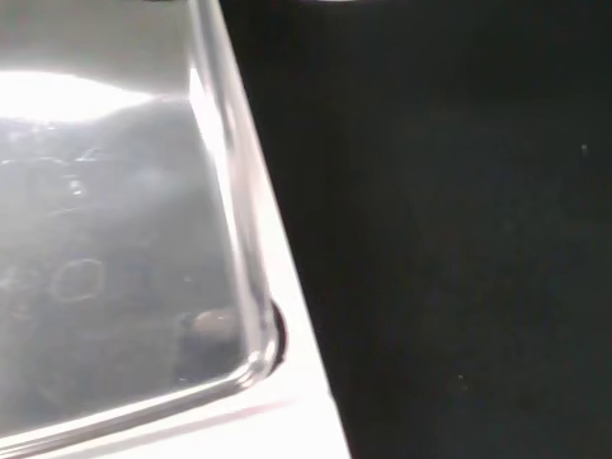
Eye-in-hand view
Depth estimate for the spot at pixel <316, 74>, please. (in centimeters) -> I'd estimate 31.6 centimeters.
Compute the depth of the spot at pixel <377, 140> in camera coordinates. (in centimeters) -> Approximately 30.4 centimeters.
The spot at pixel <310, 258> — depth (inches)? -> It's about 11.0 inches away.
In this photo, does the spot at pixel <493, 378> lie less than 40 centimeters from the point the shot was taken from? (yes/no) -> Yes.
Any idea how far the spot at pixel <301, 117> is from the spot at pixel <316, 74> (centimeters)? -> Estimated: 2.2 centimeters.
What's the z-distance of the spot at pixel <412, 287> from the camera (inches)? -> Roughly 10.9 inches from the viewpoint.
